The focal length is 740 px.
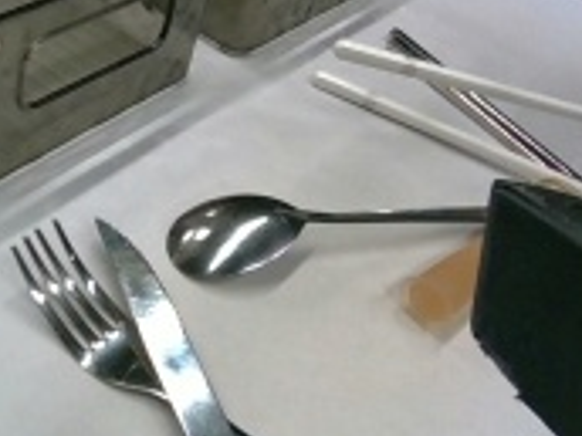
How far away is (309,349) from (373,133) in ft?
0.462

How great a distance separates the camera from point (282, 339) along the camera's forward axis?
0.260m

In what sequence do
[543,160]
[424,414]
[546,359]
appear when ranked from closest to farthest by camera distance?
1. [546,359]
2. [424,414]
3. [543,160]

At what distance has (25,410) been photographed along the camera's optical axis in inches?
8.31

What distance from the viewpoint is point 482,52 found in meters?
0.458

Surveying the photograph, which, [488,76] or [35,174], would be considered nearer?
[35,174]

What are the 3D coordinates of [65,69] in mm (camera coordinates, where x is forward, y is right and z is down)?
(329, -105, -70)

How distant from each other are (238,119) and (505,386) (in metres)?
0.157

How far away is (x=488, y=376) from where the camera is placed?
27.9 centimetres

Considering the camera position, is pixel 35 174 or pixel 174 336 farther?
pixel 35 174

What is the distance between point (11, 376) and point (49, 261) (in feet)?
0.153

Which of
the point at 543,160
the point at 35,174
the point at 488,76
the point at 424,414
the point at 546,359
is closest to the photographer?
the point at 546,359

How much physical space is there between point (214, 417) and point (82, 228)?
9.0cm

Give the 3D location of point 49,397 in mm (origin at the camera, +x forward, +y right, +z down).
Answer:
(216, -73, 55)

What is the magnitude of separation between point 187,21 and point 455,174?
14.3 centimetres

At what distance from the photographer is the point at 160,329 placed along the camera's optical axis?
0.237 m

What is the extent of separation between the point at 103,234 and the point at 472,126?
0.218 metres

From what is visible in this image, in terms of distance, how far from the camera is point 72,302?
0.237 metres

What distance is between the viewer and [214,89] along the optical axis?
1.166ft

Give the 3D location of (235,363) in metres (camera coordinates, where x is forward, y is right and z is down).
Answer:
(0.247, -0.019, 0.048)

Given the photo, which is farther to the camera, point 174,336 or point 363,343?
point 363,343

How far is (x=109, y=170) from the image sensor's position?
29.3 centimetres

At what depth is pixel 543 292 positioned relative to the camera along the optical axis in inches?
3.58
